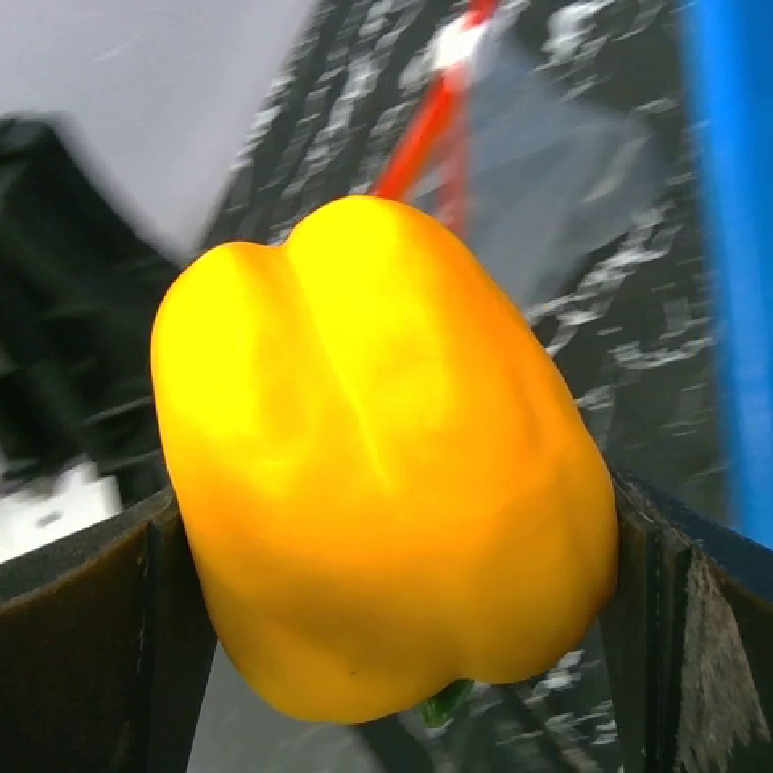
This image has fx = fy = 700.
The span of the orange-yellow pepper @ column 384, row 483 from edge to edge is 0.062 meters.
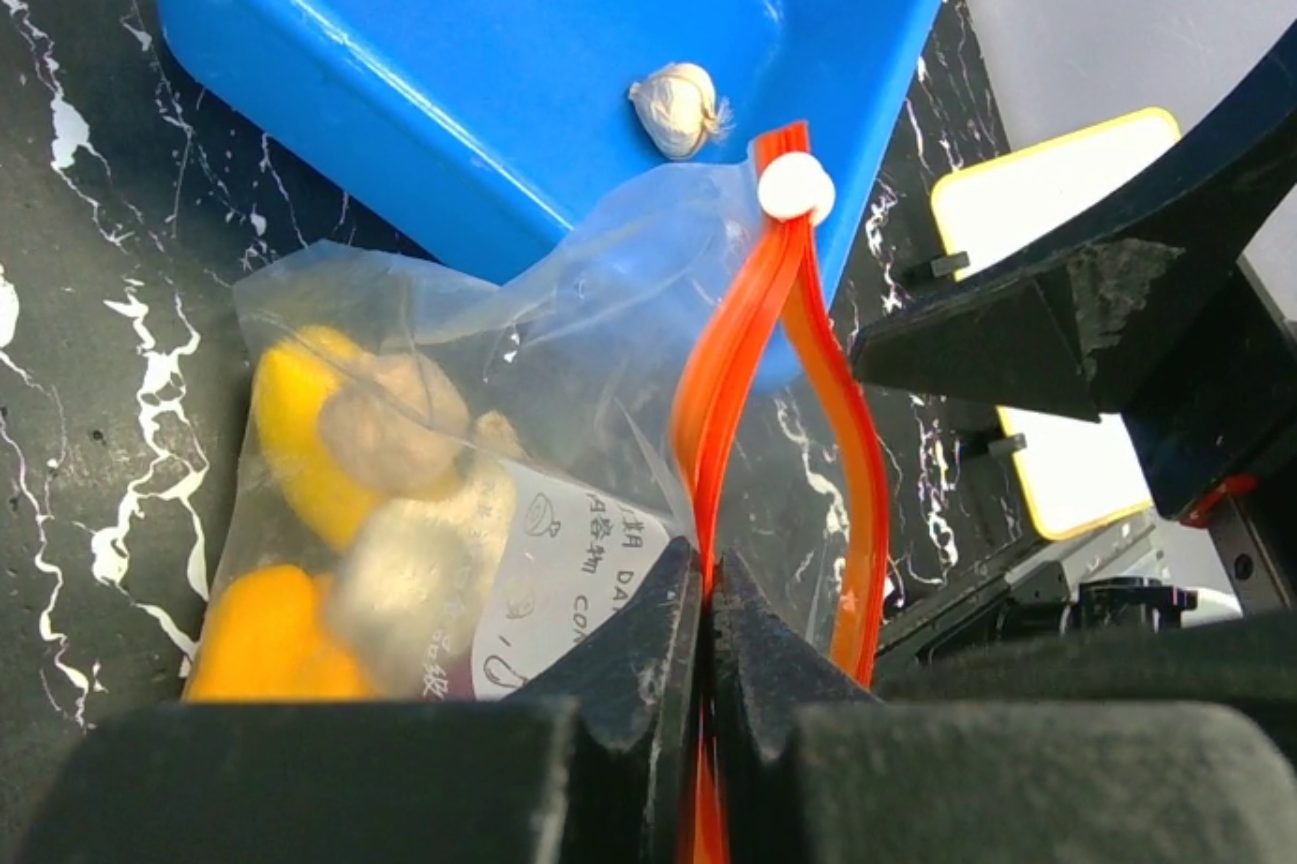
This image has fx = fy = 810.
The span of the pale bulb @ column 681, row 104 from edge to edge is 0.046 meters.
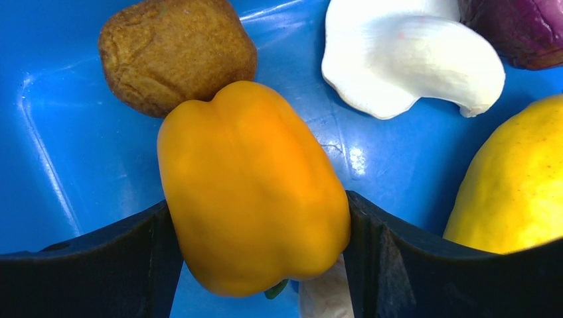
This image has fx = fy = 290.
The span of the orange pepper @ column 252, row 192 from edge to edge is 0.062 meters.
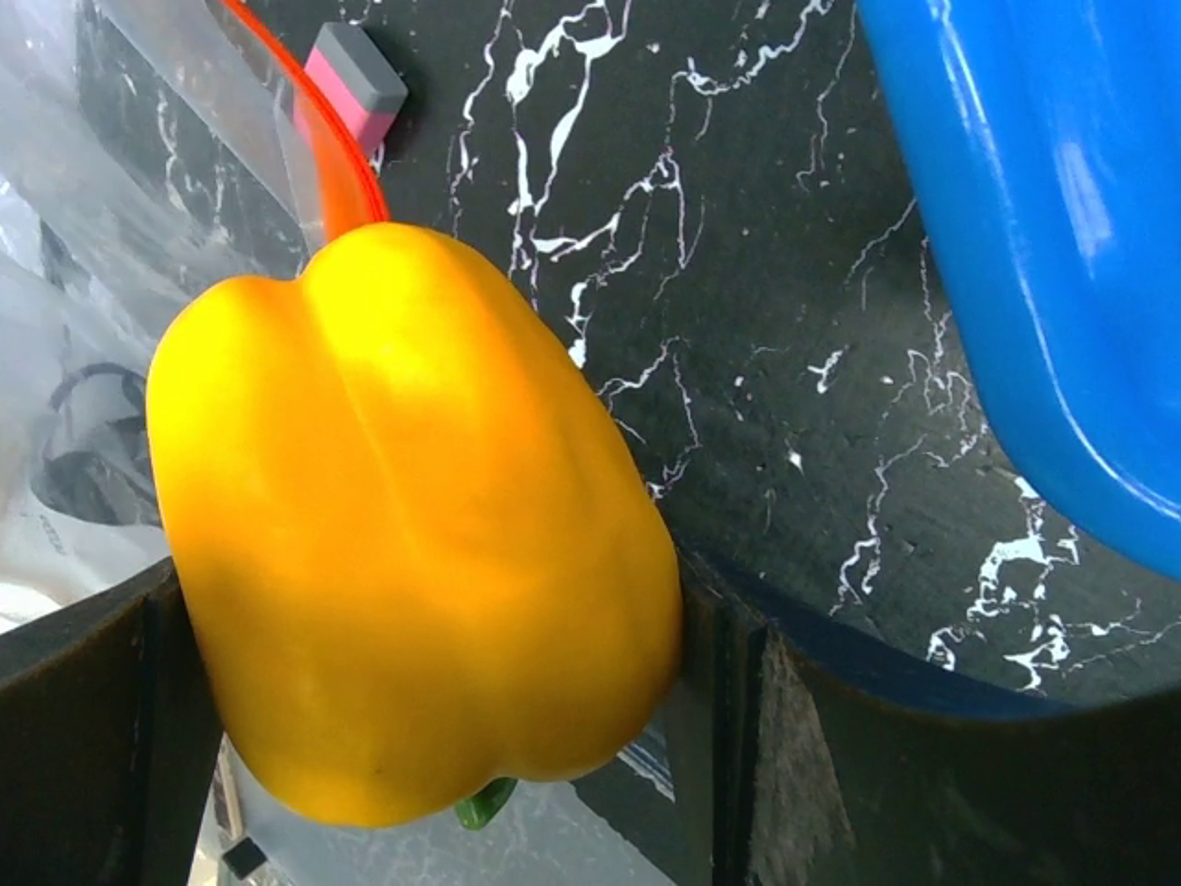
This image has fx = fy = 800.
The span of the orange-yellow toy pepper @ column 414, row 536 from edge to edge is 0.063 meters.
